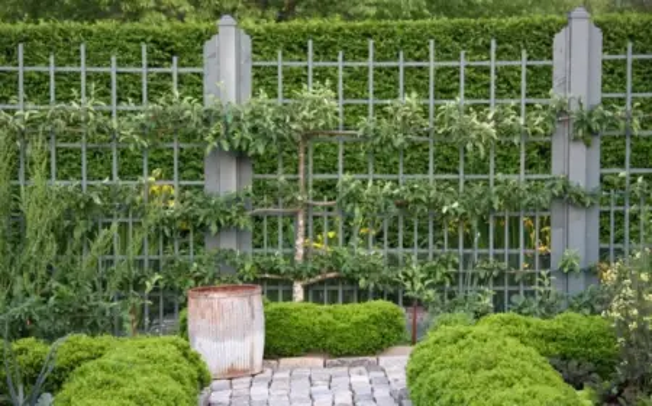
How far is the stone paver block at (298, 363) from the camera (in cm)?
655.9
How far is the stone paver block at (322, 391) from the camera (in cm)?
582.6
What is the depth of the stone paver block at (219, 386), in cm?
605.7
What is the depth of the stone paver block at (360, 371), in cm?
625.8
